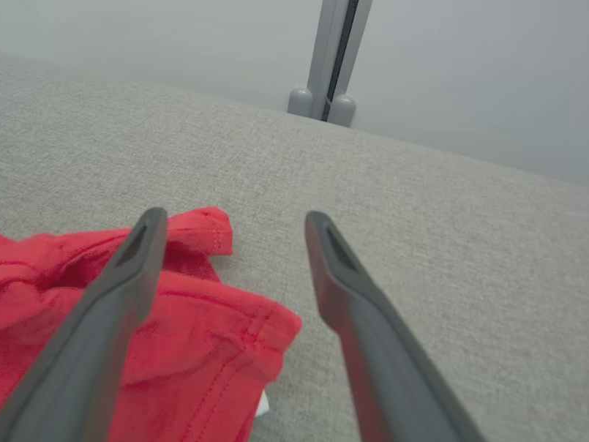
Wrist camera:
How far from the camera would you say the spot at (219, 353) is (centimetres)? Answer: 12
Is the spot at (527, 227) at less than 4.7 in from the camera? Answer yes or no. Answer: No.
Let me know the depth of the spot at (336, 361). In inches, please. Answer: 7
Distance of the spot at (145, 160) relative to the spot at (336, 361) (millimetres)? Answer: 176
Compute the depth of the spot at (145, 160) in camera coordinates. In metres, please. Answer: 0.24
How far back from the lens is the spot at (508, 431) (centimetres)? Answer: 16
